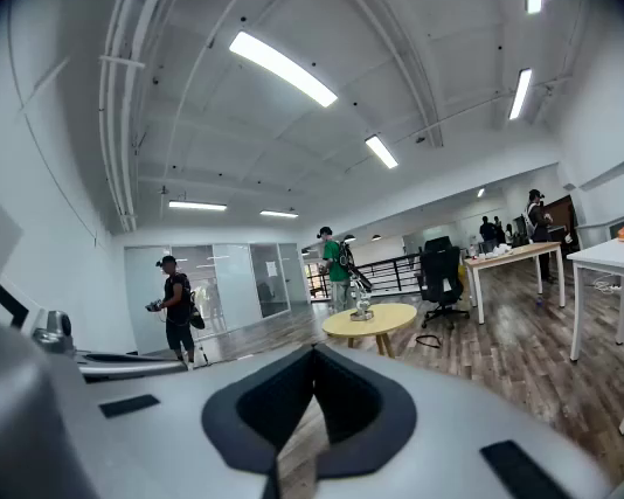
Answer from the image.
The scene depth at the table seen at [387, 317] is 0.95 m.
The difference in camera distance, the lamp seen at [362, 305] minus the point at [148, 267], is -2.29 m.
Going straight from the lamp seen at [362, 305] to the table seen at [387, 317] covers 0.17 m.
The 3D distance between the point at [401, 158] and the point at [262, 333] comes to 5.38 m.
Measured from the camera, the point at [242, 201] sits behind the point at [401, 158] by 1.00 m.
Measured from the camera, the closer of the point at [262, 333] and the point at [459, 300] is the point at [459, 300].
